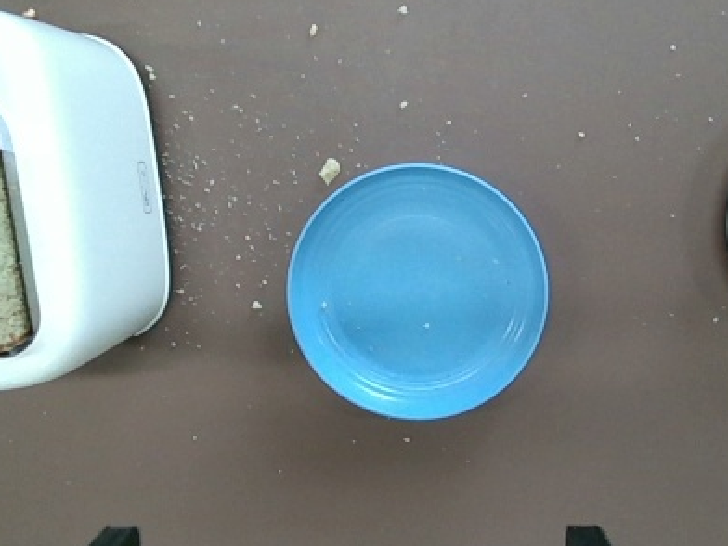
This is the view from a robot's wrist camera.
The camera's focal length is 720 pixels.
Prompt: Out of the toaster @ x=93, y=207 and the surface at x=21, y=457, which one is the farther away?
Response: The surface at x=21, y=457 is farther.

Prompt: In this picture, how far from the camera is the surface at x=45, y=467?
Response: About 24 inches from the camera.

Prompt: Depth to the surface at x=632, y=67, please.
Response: That's 21 inches.

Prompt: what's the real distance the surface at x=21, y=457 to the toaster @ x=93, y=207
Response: Straight line: 11 inches.

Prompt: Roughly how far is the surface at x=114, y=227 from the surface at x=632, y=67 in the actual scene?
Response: Estimated: 15 inches.

